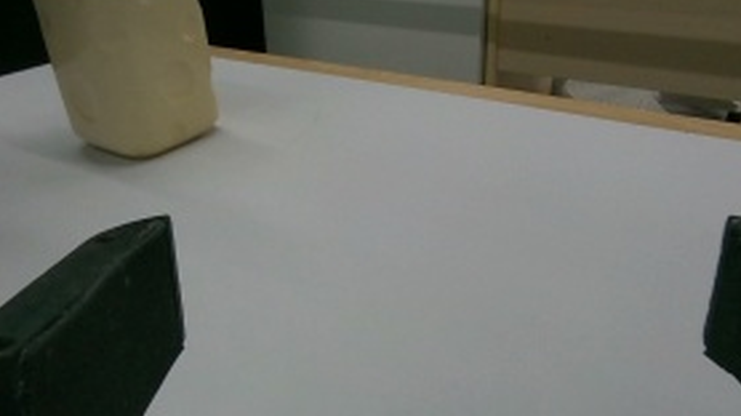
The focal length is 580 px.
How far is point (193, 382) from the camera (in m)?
0.21
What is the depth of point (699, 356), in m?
0.21
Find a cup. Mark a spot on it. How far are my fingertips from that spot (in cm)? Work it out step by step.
Where the fingertips would meet: pixel (436, 236), depth ≈ 11.2 cm
Cup: pixel (118, 17), depth ≈ 33.9 cm
Ahead = object depth − fingertip depth = 33.9 − 11.2 = 22.7 cm
Right of the fingertips ≈ -16.9 cm
Down from the fingertips ≈ -11.5 cm
Total distance = √(ahead² + right² + down²) = √(22.7² + (-16.9)² + (-11.5)²) = 30.5 cm
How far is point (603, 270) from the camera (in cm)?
26.3
